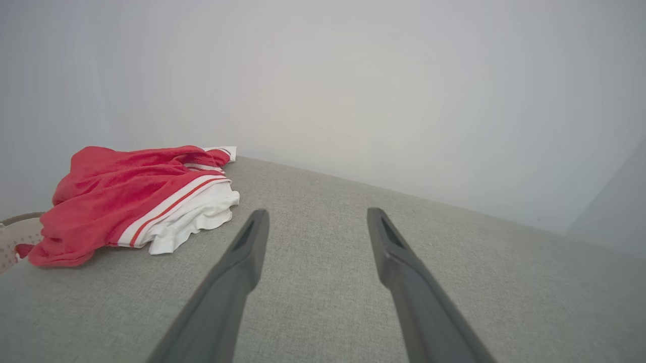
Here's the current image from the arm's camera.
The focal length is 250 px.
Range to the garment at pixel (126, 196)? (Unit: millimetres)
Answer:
I'd say 253mm.
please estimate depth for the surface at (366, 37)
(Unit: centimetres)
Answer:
The camera is 46.7cm from the surface at (366, 37).
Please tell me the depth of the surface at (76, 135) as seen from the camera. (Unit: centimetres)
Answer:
It's roughly 57.1cm from the lens.
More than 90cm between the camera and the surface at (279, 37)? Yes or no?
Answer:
no
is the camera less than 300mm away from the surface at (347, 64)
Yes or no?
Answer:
no
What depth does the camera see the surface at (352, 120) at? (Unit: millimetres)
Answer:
Its depth is about 538mm.
